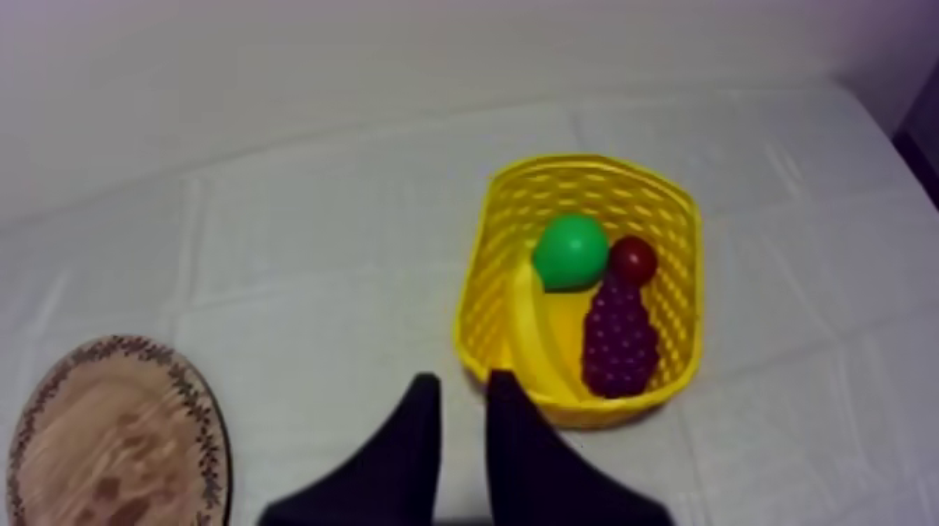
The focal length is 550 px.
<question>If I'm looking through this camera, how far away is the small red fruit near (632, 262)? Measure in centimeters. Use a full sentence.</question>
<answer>The photo places the small red fruit near (632, 262) at a depth of 46.8 centimetres.</answer>
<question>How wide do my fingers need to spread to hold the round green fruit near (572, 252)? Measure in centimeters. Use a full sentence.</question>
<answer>The round green fruit near (572, 252) measures 6.7 centimetres across.</answer>
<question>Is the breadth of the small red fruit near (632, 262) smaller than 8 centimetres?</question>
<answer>yep</answer>
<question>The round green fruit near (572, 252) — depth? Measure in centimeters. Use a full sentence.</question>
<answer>The distance from the camera to the round green fruit near (572, 252) is 46.6 centimetres.</answer>
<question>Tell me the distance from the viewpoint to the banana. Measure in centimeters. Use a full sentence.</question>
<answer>The camera is separated from the banana by 44.8 centimetres.</answer>
